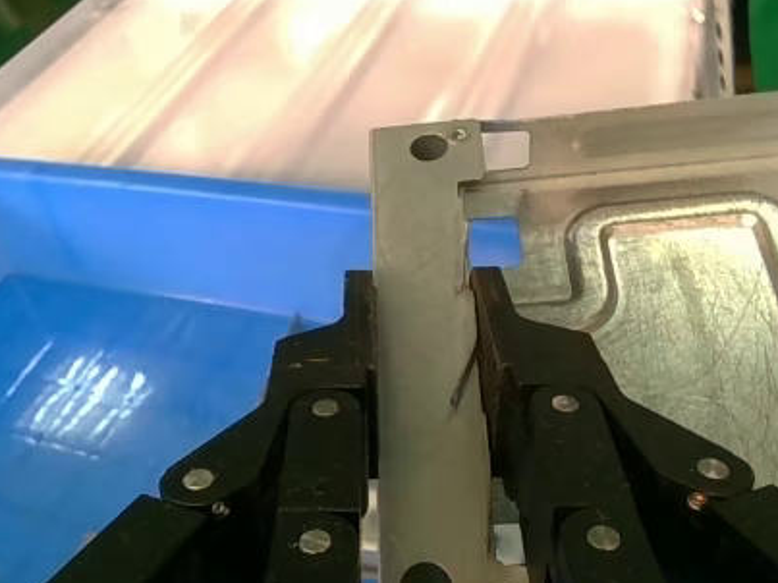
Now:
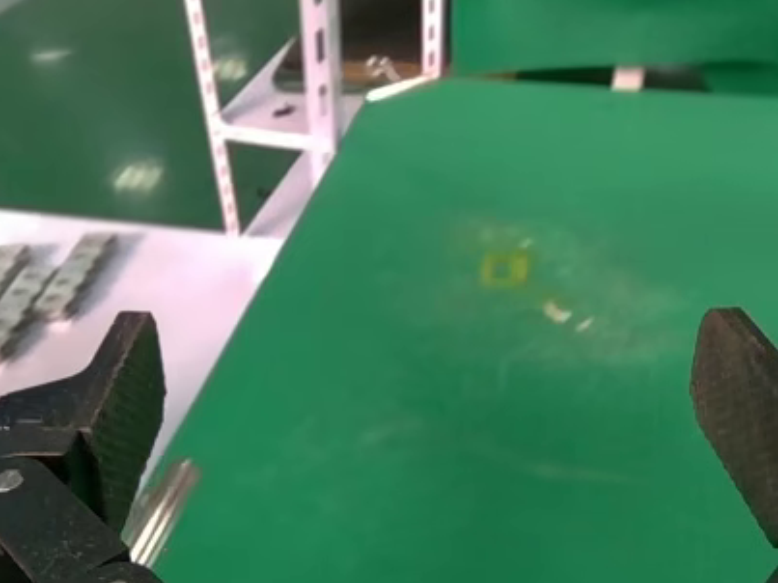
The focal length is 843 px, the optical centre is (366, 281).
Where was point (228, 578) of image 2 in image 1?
out of view
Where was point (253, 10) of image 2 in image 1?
hidden
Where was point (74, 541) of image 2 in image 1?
on the gripper
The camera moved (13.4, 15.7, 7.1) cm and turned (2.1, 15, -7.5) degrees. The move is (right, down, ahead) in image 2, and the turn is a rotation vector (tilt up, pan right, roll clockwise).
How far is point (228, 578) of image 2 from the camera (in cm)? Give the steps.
In image 1: out of view, so can't triangulate
Depth ~ 38.1 cm
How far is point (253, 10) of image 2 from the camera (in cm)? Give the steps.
In image 1: hidden, so can't triangulate
Depth ~ 288.4 cm
